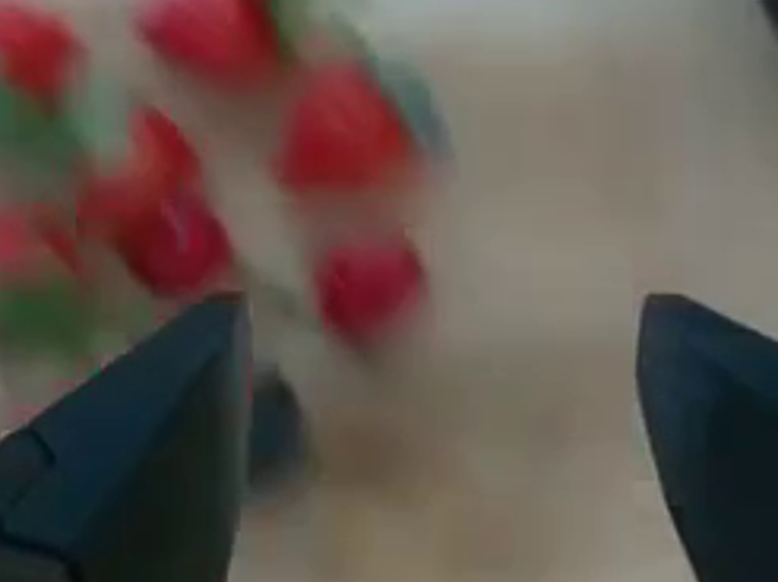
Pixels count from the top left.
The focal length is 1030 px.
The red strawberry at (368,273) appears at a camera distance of 24.7 cm.
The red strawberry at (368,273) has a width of 2.7 cm.
